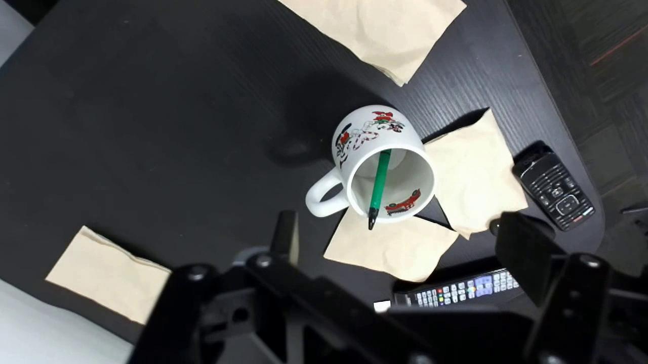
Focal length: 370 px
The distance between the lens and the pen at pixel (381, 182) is 14.9 in.
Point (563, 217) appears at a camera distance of 19.4 in.
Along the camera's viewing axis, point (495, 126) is 17.7 in out.
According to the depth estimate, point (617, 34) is 50.9 in from the camera.
